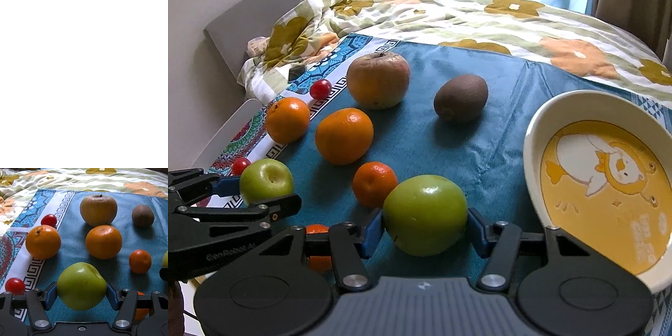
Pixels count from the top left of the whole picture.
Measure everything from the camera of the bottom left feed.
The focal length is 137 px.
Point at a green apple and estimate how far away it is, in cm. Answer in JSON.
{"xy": [81, 285], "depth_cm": 12.1}
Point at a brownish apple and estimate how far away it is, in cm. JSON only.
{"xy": [98, 210], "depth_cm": 23.4}
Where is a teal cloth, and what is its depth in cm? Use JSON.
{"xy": [154, 240], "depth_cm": 23.9}
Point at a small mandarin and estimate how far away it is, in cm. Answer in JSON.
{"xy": [140, 261], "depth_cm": 18.1}
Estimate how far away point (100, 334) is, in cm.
5.6
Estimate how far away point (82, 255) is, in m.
0.230
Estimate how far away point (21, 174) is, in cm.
103.2
